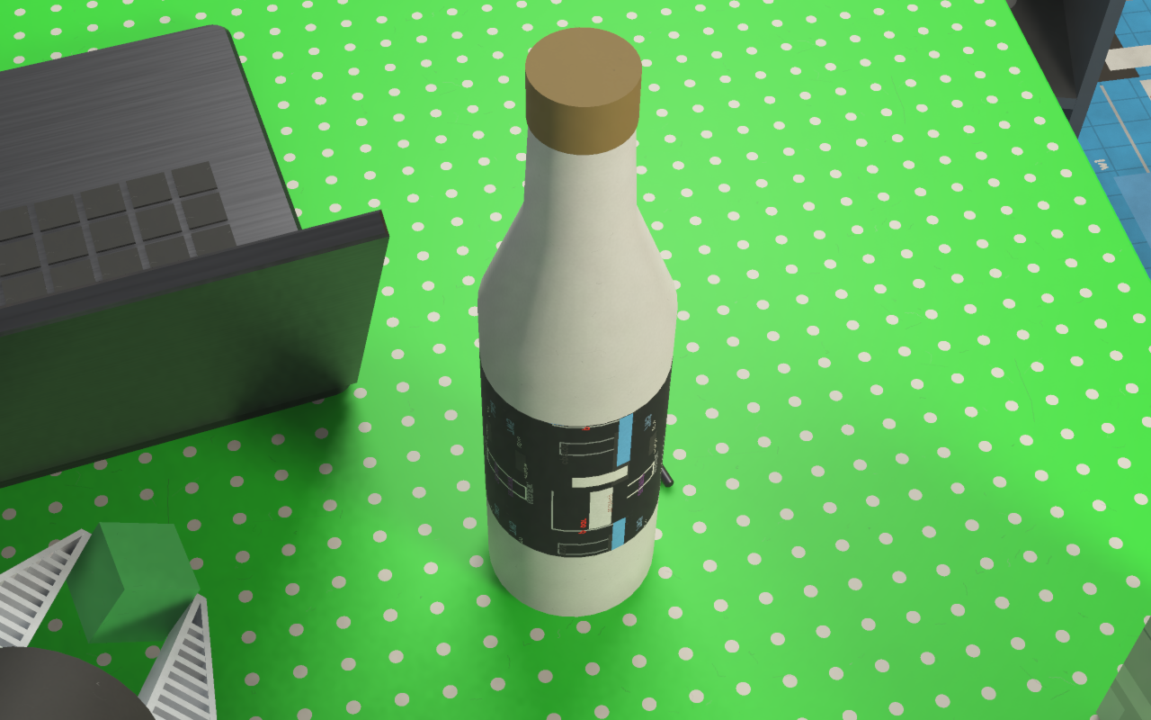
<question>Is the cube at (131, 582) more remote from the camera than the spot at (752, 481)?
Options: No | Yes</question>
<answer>No</answer>
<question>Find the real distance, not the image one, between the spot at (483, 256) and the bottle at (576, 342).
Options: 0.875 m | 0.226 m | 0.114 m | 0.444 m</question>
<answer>0.226 m</answer>
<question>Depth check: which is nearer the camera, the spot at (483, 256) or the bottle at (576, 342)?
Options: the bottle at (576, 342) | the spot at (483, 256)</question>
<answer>the bottle at (576, 342)</answer>
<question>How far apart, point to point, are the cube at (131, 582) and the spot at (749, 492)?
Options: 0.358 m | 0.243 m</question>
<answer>0.243 m</answer>
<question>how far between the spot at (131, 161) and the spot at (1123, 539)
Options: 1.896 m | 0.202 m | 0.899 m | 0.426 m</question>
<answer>0.426 m</answer>
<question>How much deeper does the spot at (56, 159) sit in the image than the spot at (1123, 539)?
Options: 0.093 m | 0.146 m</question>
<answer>0.093 m</answer>
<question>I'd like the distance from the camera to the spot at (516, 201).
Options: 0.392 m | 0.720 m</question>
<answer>0.720 m</answer>
